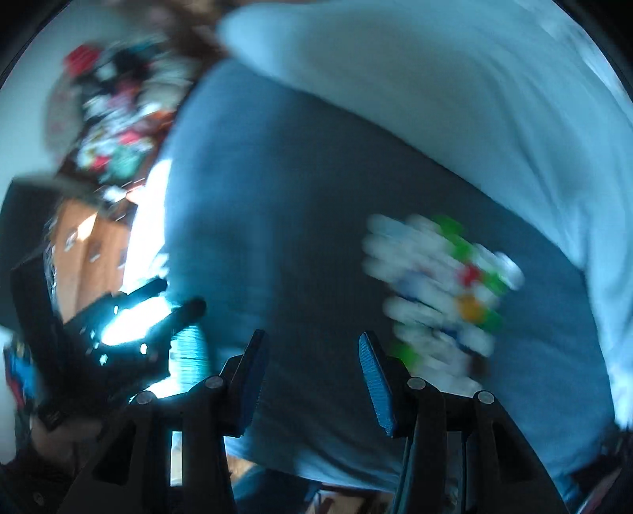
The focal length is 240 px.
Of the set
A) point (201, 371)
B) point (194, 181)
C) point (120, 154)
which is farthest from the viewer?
point (120, 154)

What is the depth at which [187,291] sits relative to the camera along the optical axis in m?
0.470

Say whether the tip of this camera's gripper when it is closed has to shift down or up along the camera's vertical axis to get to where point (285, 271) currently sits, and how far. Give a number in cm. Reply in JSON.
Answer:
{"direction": "up", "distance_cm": 3.7}

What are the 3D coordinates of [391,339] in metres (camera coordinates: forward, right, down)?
(0.306, 0.103, 0.091)

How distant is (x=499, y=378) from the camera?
23.2 cm

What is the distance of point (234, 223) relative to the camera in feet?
1.522

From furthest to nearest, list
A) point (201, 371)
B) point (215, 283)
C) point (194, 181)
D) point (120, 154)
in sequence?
point (120, 154) → point (194, 181) → point (215, 283) → point (201, 371)

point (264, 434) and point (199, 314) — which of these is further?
point (199, 314)

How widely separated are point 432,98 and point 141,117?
5.504ft

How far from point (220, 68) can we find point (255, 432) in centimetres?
129.7

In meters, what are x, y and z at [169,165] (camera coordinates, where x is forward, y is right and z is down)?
(0.658, -0.473, -0.350)

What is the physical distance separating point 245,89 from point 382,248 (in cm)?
69.5

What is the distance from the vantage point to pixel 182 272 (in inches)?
19.41

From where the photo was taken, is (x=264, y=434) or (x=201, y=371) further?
(x=201, y=371)

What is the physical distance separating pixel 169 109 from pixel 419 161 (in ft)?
5.302

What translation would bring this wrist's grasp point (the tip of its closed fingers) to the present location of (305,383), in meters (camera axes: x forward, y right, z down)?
(0.204, -0.012, 0.128)

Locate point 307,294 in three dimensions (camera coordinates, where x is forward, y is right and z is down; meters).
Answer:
(0.367, -0.008, 0.035)

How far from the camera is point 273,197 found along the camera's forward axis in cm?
44.2

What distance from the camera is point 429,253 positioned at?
307 mm

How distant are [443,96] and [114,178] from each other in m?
1.636

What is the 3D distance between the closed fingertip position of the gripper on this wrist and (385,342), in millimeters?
211

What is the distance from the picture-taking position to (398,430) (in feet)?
0.216

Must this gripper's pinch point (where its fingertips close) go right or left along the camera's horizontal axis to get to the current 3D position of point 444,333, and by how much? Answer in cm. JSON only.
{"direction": "right", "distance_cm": 16.4}

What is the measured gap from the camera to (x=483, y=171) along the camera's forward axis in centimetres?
28.1

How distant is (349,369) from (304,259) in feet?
0.583

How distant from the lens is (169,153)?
2.265 ft

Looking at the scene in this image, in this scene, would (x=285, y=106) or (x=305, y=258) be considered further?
(x=285, y=106)
